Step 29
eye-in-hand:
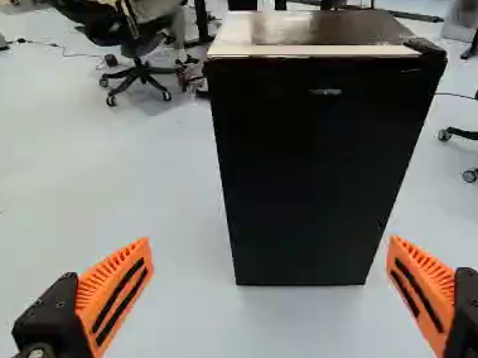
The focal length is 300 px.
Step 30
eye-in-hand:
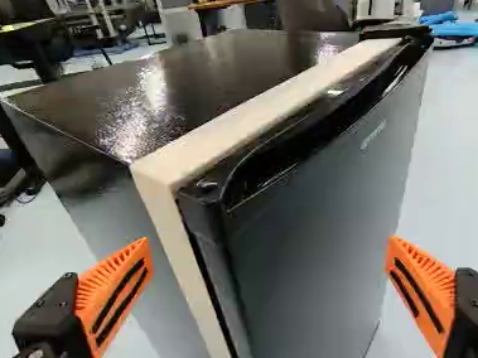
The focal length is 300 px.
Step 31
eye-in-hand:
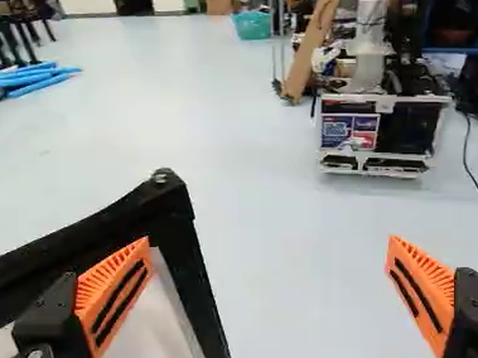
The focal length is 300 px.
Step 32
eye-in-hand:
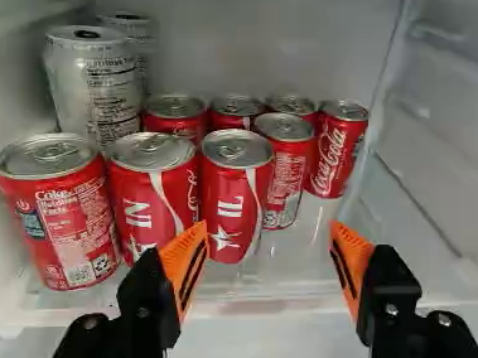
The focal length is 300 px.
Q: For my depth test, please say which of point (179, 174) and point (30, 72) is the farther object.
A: point (30, 72)
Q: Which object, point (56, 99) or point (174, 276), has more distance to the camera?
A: point (56, 99)
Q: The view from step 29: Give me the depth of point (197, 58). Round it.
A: 3.01 m
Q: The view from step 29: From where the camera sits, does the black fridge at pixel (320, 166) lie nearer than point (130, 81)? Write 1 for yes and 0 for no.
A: 1
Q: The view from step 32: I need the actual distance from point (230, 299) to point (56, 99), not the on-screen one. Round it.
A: 0.20 m
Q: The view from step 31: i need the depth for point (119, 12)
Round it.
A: 6.77 m
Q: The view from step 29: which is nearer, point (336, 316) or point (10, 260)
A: point (336, 316)
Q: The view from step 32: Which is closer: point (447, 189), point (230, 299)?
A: point (230, 299)
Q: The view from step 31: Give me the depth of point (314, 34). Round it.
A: 2.01 m
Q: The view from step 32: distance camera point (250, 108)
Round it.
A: 0.29 m
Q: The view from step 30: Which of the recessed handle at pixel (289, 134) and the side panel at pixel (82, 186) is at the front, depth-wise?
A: the recessed handle
